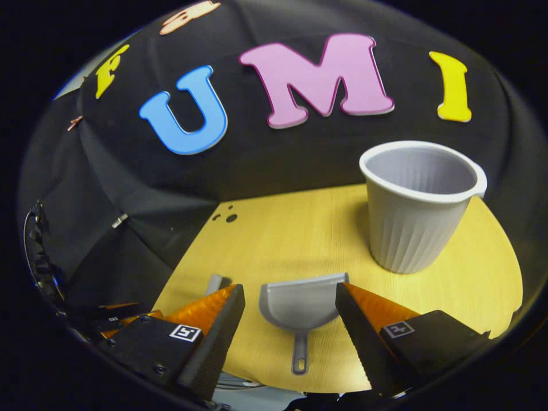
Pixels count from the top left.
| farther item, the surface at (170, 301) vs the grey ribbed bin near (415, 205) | The surface at (170, 301). |
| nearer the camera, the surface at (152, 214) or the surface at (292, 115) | The surface at (292, 115). |
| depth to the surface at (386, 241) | 289 mm. |
